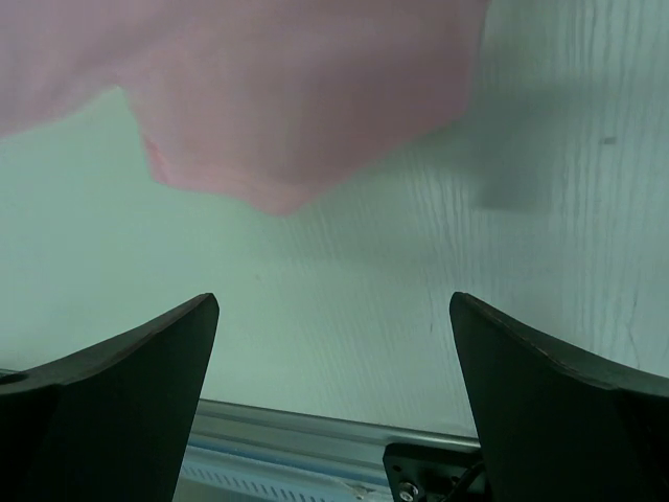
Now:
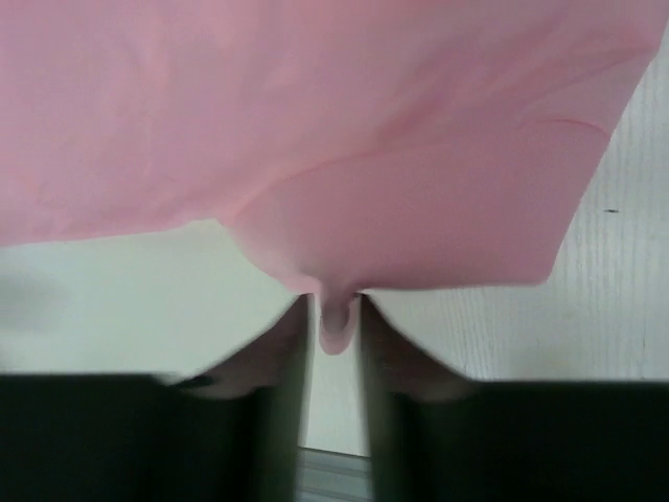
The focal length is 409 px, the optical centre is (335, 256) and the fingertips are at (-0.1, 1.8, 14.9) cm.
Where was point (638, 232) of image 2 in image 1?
[639, 168]
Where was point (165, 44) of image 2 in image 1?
out of view
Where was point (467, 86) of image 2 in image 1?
out of view
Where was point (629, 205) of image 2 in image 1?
[631, 132]
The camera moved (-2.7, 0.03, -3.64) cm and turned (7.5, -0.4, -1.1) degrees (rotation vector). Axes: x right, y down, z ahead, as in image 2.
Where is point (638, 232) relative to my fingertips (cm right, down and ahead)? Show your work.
Match in image 1: (639, 168)
Lens distortion: small
With the camera's turn undone = (639, 168) rotated by (-7.5, 0.4, 1.1) degrees = (639, 228)
Shift in y = 228 - 232 = -4 px, too small to triangulate
Depth ≈ 19.6 cm
Right of the camera ≈ 14.7 cm
Down from the camera ≈ -1.2 cm
Offset = (right, down, depth) - fingertips = (14.7, -1.2, 19.6) - (-0.1, 1.8, 14.9) = (14.8, -3.0, 4.7) cm
Between the fingers? no
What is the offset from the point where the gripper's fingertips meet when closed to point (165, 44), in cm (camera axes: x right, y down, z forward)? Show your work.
Match in image 1: out of view, so can't triangulate
Depth ≈ 24.8 cm
Right of the camera ≈ -10.4 cm
Down from the camera ≈ -13.0 cm
Offset = (right, down, depth) - fingertips = (-10.4, -13.0, 24.8) - (-0.1, 1.8, 14.9) = (-10.3, -14.8, 9.9) cm
Between the fingers? no
